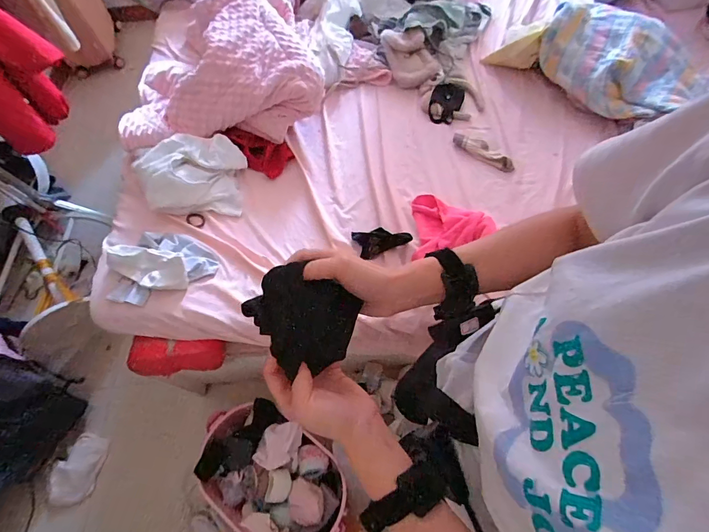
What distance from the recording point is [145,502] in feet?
4.32

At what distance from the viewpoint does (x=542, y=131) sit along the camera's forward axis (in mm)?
1088

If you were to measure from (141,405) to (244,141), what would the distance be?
103.5 cm

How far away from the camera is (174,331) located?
85.9cm

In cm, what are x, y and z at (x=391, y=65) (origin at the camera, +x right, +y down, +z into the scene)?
(11.4, -62.3, 119.5)

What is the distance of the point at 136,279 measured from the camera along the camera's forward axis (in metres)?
0.84

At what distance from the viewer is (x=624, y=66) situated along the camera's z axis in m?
1.07

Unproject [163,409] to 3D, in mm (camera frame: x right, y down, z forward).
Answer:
(-705, 529, 1423)

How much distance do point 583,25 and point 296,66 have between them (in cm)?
86.8

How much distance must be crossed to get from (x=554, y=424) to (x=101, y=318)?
0.95 metres

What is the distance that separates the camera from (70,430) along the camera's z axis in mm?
1292

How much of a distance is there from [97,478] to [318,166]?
1.27 m

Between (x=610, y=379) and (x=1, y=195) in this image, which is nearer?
(x=610, y=379)

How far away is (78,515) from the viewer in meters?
1.25

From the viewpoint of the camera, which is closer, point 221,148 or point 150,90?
point 221,148

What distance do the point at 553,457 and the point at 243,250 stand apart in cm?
80.4

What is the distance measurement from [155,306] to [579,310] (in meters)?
0.82

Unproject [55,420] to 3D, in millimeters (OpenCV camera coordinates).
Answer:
(-989, 512, 1273)

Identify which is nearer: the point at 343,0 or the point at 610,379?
the point at 610,379

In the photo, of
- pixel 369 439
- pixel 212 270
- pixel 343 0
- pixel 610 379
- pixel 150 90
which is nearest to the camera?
pixel 610 379

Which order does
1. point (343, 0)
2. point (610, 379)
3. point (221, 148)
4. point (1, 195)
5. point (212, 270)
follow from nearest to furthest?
1. point (610, 379)
2. point (212, 270)
3. point (221, 148)
4. point (343, 0)
5. point (1, 195)

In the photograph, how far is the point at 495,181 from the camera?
1039 millimetres

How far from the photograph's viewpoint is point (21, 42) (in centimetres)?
114.2
